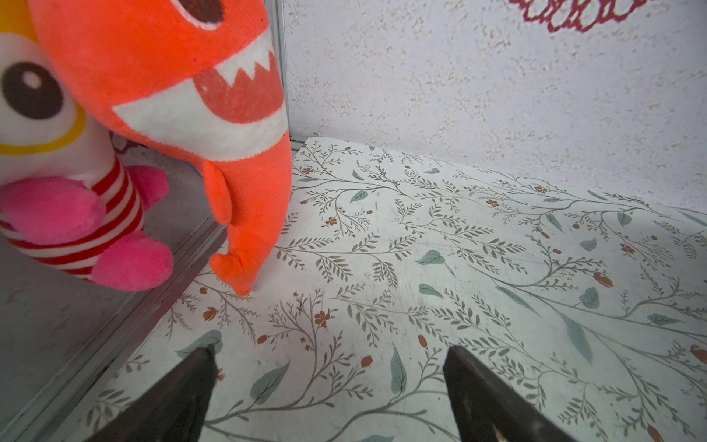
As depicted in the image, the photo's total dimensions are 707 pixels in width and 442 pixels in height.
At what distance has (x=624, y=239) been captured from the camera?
0.279m

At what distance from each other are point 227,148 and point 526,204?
1.162 ft

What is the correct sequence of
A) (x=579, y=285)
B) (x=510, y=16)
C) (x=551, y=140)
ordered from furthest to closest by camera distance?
(x=551, y=140) > (x=510, y=16) > (x=579, y=285)

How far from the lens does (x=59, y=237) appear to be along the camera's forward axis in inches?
4.83

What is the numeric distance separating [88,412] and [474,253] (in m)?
0.334

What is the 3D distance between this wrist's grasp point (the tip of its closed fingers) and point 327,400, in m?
0.099

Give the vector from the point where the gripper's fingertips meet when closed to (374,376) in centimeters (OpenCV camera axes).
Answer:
(2.8, 5.7, 8.4)

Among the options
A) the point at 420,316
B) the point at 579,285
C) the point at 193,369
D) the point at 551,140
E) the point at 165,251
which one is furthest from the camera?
the point at 551,140

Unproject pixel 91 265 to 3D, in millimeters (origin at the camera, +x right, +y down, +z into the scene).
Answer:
(-150, 27, 152)

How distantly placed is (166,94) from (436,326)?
0.230 meters

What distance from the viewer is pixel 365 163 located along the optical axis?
36.8cm

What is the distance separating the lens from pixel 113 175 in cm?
15.0

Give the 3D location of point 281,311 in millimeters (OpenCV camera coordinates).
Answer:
(-47, 74, 211)

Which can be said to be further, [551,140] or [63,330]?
[551,140]

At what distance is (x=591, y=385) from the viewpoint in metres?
0.183

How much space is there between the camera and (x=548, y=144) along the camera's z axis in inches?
14.12

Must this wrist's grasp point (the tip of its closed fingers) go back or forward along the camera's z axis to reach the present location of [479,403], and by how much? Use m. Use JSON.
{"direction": "back", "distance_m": 0.020}

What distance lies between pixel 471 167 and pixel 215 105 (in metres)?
0.364

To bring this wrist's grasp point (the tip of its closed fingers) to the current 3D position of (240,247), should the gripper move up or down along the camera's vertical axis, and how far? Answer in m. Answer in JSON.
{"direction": "up", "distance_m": 0.032}

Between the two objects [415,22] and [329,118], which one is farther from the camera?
[329,118]

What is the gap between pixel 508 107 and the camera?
0.347 m

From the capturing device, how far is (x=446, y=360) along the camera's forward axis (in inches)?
3.81

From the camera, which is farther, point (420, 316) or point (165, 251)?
point (420, 316)

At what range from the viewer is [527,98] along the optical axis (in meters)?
0.334

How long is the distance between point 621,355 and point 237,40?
339mm

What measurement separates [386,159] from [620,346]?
300mm

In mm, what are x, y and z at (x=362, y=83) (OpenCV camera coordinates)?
(41, -198, 385)
